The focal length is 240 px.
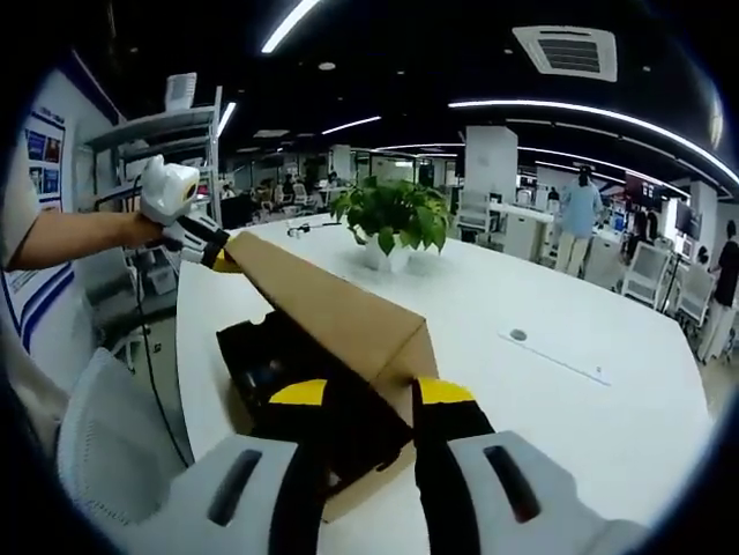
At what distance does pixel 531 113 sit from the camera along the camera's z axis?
313.4cm

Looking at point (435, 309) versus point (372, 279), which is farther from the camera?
point (372, 279)

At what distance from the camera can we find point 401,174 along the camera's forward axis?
563.5 cm

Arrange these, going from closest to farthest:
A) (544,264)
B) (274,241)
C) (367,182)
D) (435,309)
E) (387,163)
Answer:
(435,309), (367,182), (274,241), (544,264), (387,163)

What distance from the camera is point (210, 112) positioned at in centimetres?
143.4

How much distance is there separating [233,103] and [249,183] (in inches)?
112.26

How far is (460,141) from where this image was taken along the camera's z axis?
16.538 feet

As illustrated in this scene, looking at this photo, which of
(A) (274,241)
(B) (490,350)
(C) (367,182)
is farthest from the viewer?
(A) (274,241)

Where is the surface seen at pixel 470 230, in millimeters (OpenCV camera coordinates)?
(1388, -594, 3158)

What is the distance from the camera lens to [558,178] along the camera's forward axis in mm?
4454

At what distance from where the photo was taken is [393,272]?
2.526 feet

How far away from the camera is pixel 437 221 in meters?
0.670

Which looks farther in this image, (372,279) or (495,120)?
(495,120)

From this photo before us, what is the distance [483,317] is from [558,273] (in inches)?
21.52

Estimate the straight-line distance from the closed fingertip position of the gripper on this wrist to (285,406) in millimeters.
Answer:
64

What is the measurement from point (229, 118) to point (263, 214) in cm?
232.1

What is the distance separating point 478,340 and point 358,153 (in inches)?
237.75

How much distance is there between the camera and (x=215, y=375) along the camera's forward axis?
33.4 cm

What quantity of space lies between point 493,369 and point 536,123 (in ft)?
17.565

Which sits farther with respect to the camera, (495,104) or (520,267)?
(495,104)

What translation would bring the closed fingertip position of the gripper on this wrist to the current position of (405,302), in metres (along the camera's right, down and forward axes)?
(0.075, 0.015, 0.462)

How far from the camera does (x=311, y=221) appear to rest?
1561 mm

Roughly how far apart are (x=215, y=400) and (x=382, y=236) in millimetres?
526

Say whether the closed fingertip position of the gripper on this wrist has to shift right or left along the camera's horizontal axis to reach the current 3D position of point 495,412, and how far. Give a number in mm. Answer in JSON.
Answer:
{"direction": "right", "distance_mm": 171}

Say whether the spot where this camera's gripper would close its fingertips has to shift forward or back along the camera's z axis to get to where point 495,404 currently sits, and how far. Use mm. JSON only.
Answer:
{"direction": "forward", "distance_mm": 165}

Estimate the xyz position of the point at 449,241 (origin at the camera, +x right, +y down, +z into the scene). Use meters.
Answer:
(0.381, -0.156, 1.127)

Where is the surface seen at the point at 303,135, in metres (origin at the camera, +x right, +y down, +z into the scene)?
(-1.803, -3.667, 5.587)
